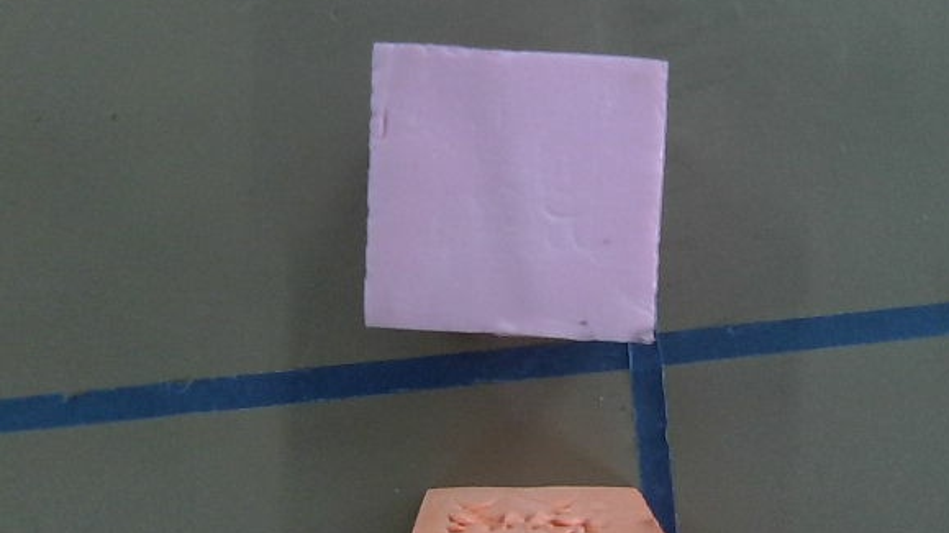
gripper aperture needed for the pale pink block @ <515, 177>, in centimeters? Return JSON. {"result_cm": 6.2}
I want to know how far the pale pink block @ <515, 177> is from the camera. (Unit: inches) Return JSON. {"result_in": 6.4}
